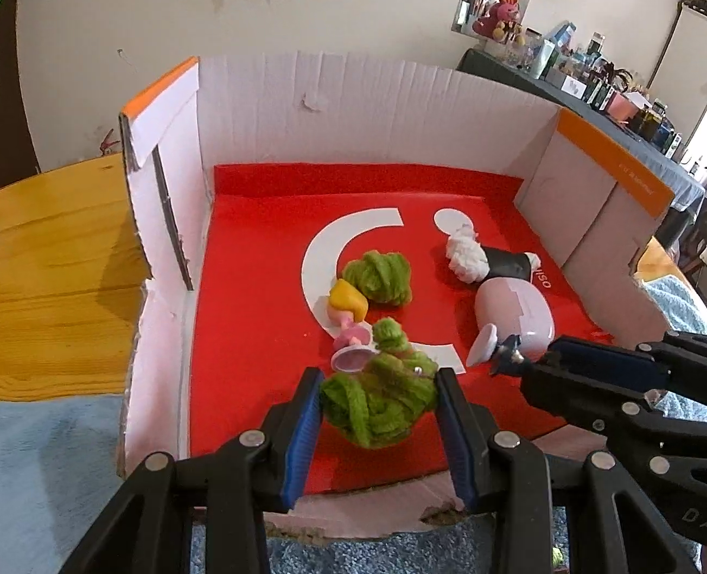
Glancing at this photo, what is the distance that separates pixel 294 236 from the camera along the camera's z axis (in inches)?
8.32

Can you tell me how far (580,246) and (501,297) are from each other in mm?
112

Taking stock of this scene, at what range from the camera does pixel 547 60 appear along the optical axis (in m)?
0.812

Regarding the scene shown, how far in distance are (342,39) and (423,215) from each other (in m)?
1.073

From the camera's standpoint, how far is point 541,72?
2.781 feet

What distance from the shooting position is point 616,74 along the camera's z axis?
3.196 ft

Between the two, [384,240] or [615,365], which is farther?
[384,240]

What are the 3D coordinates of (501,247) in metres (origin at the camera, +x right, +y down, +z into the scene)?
(0.111, -0.031, 0.233)

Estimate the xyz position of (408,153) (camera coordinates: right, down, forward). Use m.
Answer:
(0.039, -0.100, 0.232)

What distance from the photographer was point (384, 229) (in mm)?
229

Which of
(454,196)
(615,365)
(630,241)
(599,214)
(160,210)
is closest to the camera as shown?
(615,365)

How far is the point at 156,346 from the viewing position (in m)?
0.116

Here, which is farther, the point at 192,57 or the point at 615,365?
the point at 192,57

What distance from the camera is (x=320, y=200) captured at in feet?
0.779

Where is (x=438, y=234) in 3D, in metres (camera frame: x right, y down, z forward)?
(0.061, -0.039, 0.234)

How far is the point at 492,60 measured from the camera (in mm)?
877

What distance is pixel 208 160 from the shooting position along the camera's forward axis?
0.660ft

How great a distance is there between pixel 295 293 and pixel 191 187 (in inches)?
3.54

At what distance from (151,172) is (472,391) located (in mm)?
178

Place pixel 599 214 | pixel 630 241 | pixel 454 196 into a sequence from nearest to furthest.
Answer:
pixel 630 241
pixel 599 214
pixel 454 196

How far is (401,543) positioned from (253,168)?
0.763 feet

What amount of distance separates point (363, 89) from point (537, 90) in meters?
0.863
